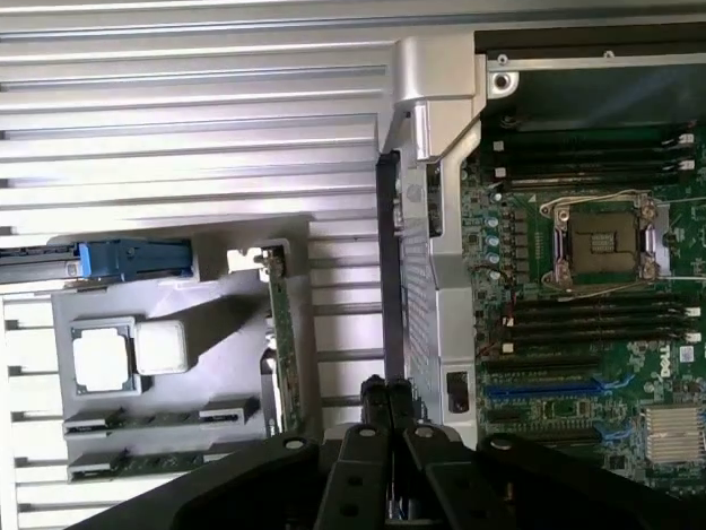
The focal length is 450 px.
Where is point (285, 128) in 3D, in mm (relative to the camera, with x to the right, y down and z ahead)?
(-57, -114, 373)

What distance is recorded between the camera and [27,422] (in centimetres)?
37.7

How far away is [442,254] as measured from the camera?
0.222 m

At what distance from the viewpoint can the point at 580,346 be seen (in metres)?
0.359

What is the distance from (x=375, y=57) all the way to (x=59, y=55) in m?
0.267

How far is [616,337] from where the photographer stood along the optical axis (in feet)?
1.173

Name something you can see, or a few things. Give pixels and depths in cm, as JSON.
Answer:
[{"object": "ram", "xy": [162, 420], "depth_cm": 35.6}]

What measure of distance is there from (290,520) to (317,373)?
0.920ft

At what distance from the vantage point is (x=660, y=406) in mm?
358

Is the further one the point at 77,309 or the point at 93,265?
the point at 77,309

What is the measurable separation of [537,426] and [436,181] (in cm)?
24.8

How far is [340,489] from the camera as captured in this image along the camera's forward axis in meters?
0.081

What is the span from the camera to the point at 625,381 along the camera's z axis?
35.4 cm

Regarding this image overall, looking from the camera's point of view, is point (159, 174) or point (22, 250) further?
point (159, 174)

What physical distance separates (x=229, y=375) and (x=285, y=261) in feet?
0.374

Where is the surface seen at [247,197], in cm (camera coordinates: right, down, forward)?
(-8.8, -5.7, 37.5)

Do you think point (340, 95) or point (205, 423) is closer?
point (205, 423)

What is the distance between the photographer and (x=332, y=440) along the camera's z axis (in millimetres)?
112
